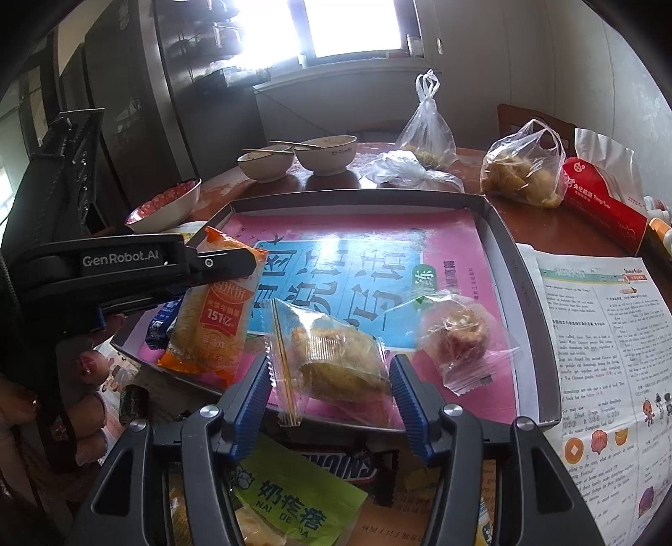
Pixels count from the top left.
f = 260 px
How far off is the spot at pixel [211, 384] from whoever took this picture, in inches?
Approx. 5.4in.
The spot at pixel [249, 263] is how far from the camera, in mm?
Approx. 160mm.
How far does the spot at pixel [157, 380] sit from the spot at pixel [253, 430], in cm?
Approx. 14.8cm.
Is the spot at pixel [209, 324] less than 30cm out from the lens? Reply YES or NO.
YES.
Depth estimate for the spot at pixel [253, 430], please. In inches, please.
Approx. 3.2in.
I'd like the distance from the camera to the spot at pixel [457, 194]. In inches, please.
Approx. 9.0in.
